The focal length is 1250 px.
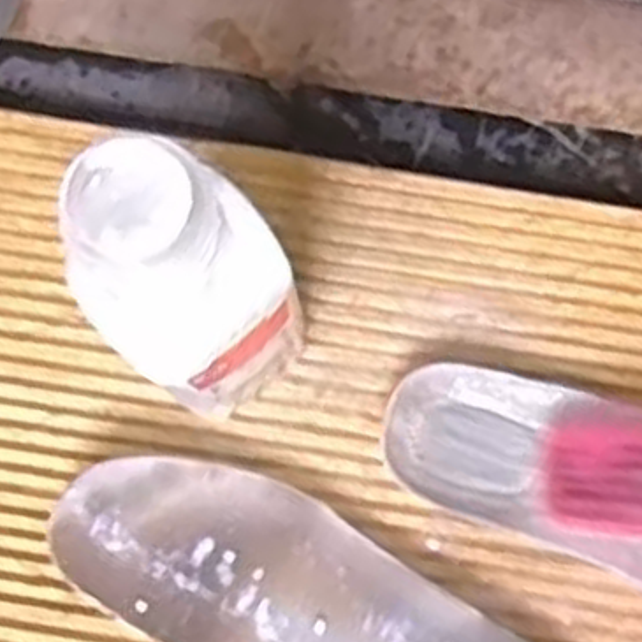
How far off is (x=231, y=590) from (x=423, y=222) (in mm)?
169

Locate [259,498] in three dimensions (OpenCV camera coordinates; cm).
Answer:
(-2.4, 7.0, 48.9)

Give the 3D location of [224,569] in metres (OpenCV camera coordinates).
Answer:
(-0.038, 0.098, 0.493)

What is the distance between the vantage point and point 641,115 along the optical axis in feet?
1.770

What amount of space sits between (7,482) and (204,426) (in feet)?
0.271

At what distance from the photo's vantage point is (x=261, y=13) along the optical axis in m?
0.548

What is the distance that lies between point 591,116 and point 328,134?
0.115m

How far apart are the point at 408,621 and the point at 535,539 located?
0.059 metres

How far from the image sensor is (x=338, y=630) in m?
0.484

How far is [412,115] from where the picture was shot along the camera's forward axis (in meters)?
0.543

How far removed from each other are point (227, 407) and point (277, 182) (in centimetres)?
9.6

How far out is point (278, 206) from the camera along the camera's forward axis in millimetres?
519

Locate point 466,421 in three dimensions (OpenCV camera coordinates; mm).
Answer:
(59, 40, 498)

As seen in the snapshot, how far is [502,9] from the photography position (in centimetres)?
54.5

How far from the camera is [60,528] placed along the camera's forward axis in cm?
48.1

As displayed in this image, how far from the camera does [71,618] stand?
498mm

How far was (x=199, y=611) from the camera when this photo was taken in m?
0.491
